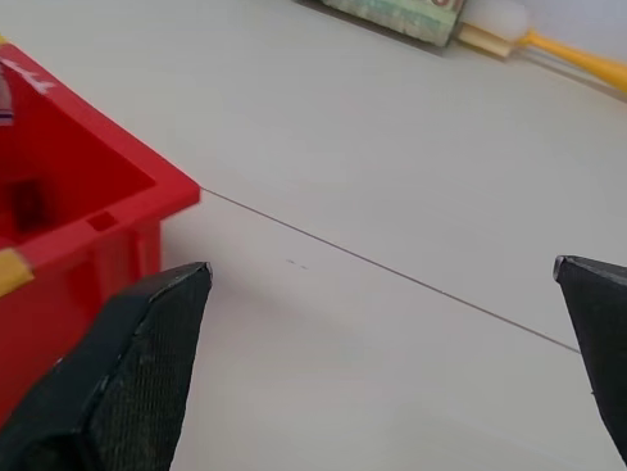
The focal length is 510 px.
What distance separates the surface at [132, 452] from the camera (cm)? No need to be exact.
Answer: Around 7 cm
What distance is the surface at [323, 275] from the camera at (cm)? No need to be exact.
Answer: Around 25 cm
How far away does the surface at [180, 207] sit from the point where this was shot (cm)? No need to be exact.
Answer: Around 16 cm
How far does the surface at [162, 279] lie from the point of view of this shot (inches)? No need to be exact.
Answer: Around 3 in
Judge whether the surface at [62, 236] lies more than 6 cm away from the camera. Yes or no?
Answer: Yes
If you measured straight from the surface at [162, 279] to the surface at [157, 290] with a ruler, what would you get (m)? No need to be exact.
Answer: Around 0.01 m
